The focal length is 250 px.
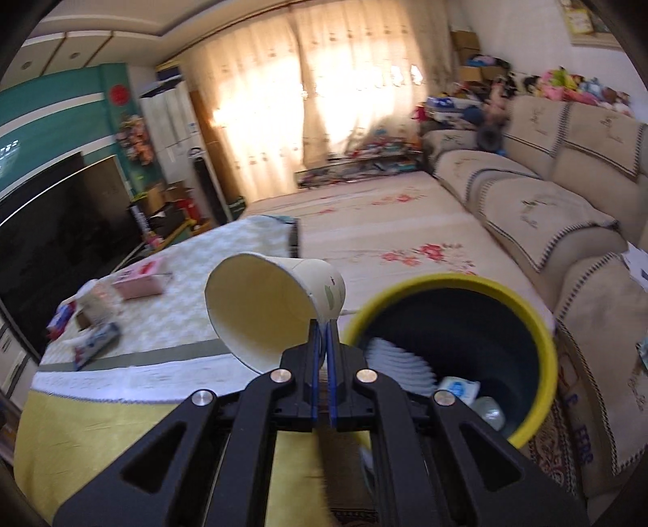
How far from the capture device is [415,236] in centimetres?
125.3

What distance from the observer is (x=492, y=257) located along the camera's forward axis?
95.0cm

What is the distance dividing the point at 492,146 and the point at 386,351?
1.952 m

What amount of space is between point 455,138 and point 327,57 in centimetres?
154.0

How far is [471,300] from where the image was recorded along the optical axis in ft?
0.875

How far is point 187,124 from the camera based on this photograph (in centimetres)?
195.7

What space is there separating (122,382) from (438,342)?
1.308ft

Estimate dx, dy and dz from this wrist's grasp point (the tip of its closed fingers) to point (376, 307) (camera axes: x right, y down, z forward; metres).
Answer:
(0.061, 0.010, 0.148)

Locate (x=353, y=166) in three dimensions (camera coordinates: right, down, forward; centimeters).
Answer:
(31.3, -98.4, 231.8)

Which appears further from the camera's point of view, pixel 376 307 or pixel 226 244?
pixel 226 244

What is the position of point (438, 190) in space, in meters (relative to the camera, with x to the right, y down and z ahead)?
(0.885, -0.574, 1.686)

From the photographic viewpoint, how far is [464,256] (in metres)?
1.012

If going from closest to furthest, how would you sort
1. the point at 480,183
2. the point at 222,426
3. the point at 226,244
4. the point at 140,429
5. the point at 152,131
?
the point at 222,426 → the point at 140,429 → the point at 226,244 → the point at 480,183 → the point at 152,131

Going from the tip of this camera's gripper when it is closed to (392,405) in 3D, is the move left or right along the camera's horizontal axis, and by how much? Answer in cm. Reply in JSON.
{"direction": "right", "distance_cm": 1.9}

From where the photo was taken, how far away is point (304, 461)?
12.5cm

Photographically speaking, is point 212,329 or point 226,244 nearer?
point 212,329

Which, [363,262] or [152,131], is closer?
[363,262]

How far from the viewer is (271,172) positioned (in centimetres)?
263.4

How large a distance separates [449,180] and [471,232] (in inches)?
20.54

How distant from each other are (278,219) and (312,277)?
0.326m

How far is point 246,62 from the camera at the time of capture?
6.219 ft

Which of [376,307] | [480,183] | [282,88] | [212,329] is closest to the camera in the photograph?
[212,329]

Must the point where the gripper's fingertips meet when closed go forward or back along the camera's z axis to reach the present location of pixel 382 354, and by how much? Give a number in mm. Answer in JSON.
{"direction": "forward", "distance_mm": 134}

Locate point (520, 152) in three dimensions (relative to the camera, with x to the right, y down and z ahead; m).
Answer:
(1.386, -0.794, 1.186)

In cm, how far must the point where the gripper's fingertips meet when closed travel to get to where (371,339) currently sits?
15.6

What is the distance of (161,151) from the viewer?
1.934 meters

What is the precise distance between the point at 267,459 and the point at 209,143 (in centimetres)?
287.5
